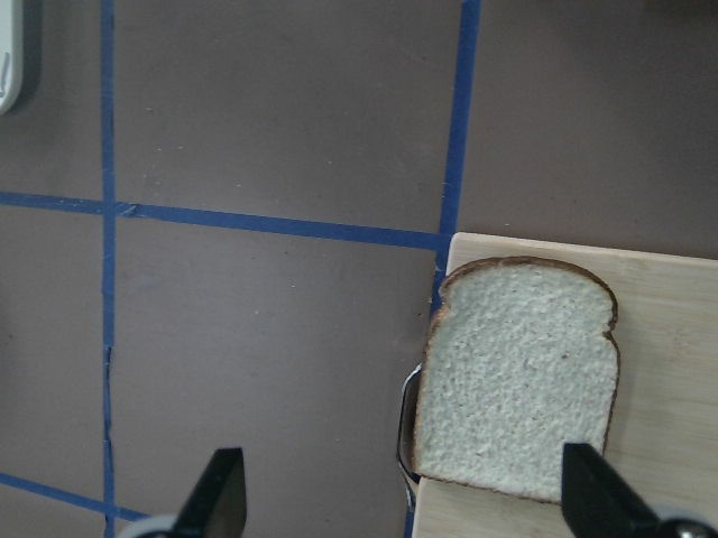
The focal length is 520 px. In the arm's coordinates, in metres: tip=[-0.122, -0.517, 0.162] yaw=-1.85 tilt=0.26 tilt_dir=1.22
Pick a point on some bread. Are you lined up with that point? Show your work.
Bread: pixel (519, 374)
Where the gripper would land: (446, 348)
Gap right in the image ~ 0.040 m
Gap up in the image ~ -0.013 m
Image right, in the arm's axes = (cos(yaw), sin(yaw)) = (cos(-1.85), sin(-1.85)) = (-0.276, -0.961)
Image up, in the arm's axes = (-sin(yaw), cos(yaw)) = (0.961, -0.276)
Move = gap right * image right + gap up * image up = 0.040 * (-0.276, -0.961) + (-0.013) * (0.961, -0.276) = (-0.024, -0.035) m
Target = tip + move = (-0.122, -0.517) + (-0.024, -0.035) = (-0.146, -0.552) m
Length of the move = sqrt((-0.024)**2 + (-0.035)**2) = 0.042 m
Lined up (within 0.02 m)? 0.042 >= 0.02, so no
